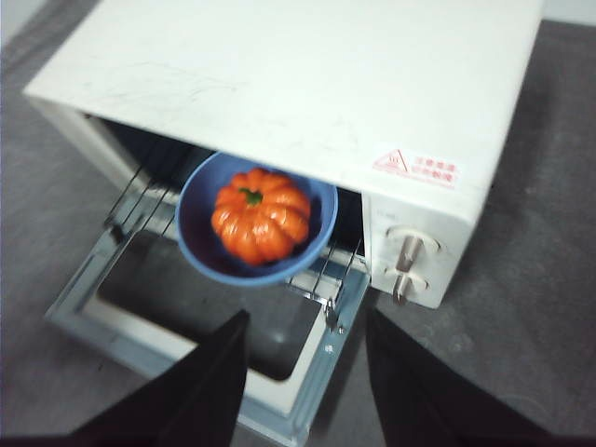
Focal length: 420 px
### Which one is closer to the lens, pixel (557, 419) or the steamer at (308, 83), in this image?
steamer at (308, 83)

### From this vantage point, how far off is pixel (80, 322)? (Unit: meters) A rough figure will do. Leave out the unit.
0.42

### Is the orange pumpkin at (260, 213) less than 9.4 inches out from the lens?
no

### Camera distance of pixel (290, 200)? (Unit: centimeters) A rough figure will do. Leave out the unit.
33

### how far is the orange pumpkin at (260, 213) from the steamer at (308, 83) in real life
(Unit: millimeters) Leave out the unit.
103

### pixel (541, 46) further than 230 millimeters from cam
yes

